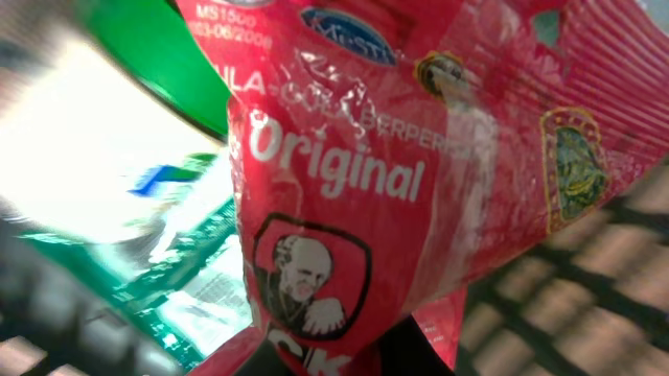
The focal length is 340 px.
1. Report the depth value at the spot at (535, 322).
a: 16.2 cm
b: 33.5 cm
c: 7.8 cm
a
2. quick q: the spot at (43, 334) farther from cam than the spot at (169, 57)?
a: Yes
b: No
a
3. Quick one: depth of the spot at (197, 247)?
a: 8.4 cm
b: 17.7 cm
b
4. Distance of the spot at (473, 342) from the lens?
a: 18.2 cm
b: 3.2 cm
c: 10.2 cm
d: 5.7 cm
a
